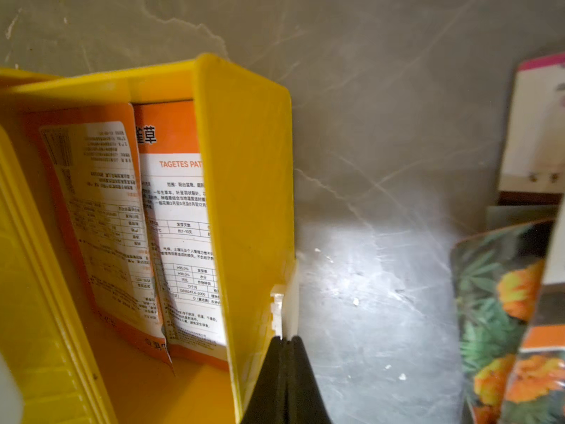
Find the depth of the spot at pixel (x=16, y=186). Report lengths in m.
0.081 metres
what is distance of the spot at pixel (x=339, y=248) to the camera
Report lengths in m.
0.130 metres
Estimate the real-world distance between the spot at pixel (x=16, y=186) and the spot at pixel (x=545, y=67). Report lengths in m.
0.186 metres
